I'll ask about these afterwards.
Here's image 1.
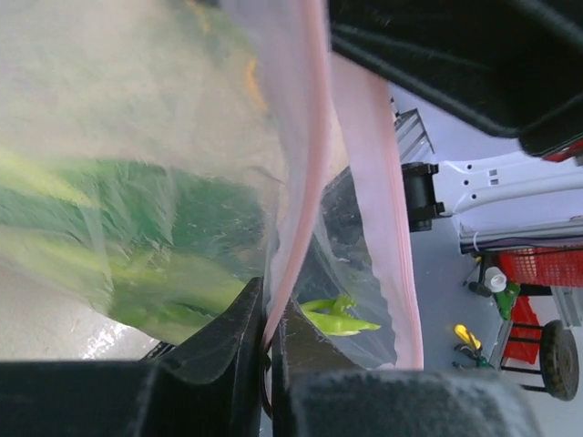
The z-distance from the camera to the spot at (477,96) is 8.0 cm.
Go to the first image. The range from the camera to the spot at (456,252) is 81.2 cm.
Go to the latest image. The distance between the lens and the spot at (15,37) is 30.4 cm.
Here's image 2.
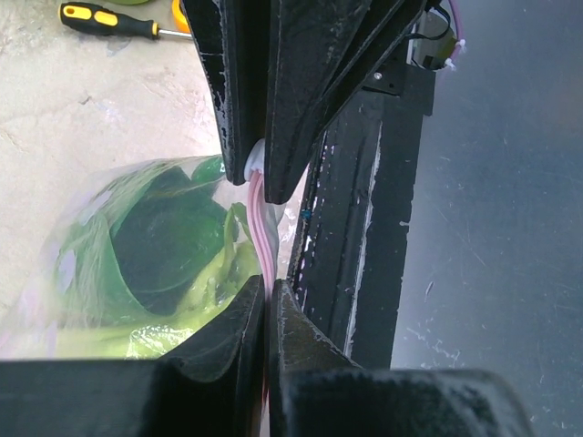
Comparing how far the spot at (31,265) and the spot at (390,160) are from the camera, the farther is the spot at (390,160).
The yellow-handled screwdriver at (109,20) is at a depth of 42.7 cm.
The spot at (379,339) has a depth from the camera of 40.6 cm.
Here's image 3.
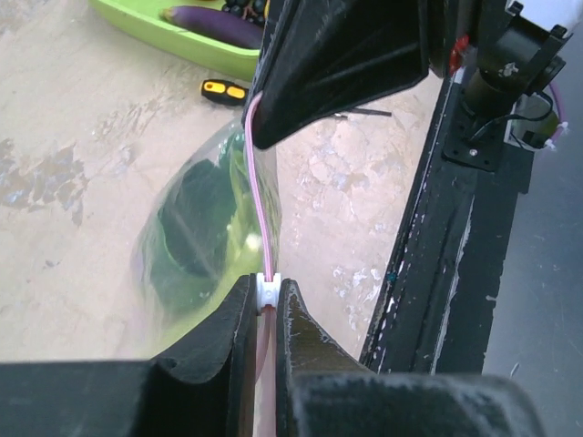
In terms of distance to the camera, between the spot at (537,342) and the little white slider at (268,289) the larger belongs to the spot at (537,342).
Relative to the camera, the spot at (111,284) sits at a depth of 44.7 cm.
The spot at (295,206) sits 48.5 cm from the camera.
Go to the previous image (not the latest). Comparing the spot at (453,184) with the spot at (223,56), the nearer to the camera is the spot at (223,56).
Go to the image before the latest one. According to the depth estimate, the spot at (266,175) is 12.2 cm from the camera.
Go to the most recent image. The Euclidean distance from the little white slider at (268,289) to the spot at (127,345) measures 35.7 cm.
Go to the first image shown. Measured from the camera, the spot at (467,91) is 7.9 cm away.
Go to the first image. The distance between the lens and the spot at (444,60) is 7.7 cm.
